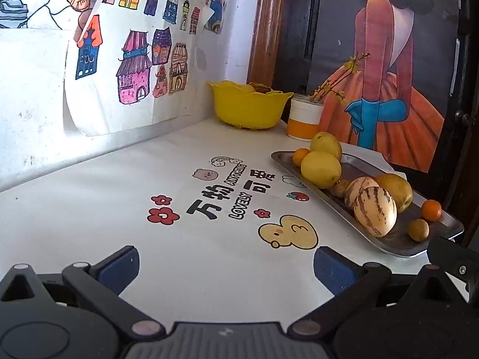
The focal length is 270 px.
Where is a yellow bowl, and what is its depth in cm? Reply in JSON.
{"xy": [239, 107], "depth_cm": 60.7}
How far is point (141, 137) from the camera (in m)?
0.442
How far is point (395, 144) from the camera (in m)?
0.910
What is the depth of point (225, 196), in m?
0.316
